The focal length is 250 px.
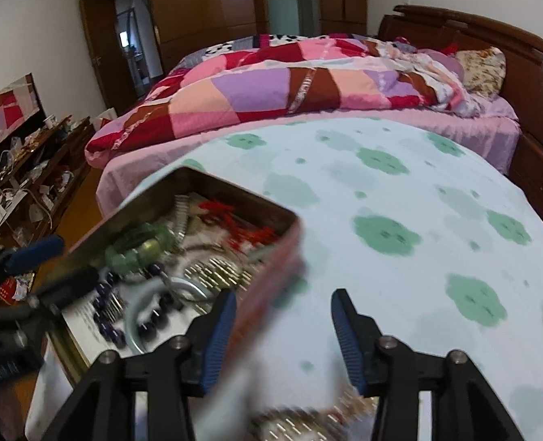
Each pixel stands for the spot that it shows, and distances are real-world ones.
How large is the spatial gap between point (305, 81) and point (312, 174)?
0.611 metres

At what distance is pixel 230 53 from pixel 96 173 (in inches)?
59.93

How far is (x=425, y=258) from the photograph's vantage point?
0.187 metres

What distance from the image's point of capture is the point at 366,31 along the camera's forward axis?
2407 millimetres

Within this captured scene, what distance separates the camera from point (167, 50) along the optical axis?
2.358 m

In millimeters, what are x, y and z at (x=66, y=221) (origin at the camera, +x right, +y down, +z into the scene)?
(-1414, -11, 1281)

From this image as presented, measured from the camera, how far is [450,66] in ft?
2.873

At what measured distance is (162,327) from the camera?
0.165 m

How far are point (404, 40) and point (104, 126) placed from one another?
7.322ft

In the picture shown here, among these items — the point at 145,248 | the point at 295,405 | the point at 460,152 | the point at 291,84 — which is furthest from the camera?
the point at 291,84

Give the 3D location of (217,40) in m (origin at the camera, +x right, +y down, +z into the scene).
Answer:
(-0.668, -2.201, 2.395)

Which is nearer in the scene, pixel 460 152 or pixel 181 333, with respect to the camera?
pixel 181 333

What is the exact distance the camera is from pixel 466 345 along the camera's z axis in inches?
4.96

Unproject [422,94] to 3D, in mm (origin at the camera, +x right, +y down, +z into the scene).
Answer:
(604, -524, 777)

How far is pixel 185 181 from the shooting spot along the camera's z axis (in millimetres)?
250

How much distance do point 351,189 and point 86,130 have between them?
235.0 cm

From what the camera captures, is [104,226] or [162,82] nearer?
[104,226]

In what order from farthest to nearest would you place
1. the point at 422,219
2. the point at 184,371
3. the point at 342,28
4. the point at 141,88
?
the point at 141,88, the point at 342,28, the point at 422,219, the point at 184,371

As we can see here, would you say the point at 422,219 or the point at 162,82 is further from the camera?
the point at 162,82

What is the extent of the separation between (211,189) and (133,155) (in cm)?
64.4

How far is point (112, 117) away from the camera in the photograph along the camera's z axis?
92.35 inches

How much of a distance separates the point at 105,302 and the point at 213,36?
322.3cm

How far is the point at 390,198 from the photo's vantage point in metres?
0.242
